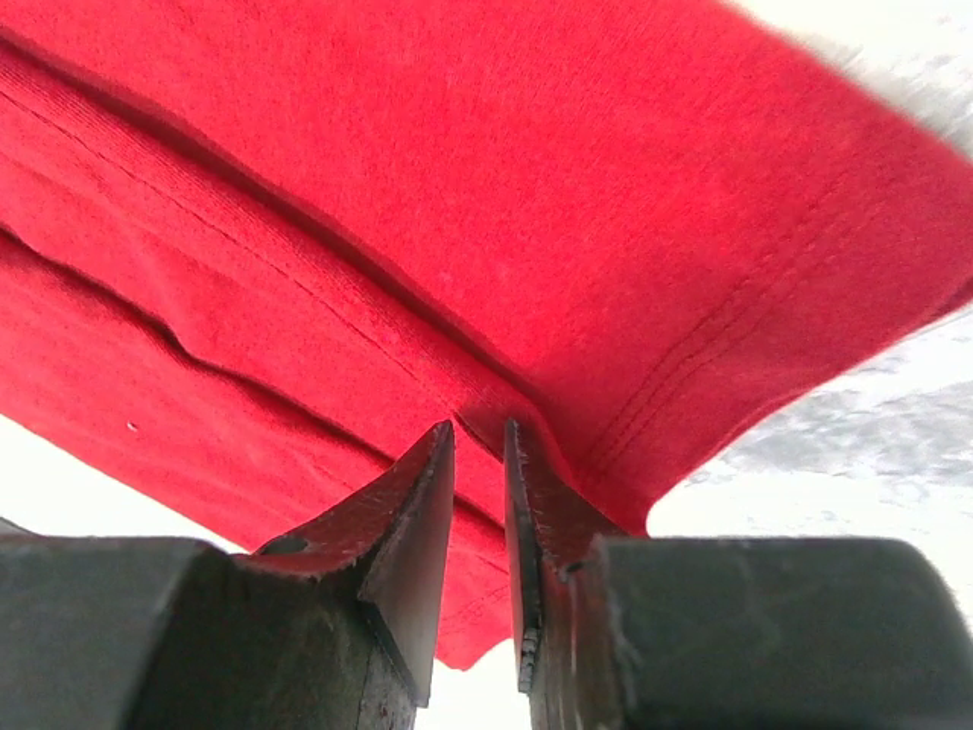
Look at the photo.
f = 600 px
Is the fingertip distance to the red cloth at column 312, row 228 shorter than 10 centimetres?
Yes.

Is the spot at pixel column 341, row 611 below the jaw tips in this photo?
Yes.

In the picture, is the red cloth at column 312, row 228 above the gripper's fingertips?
Yes.

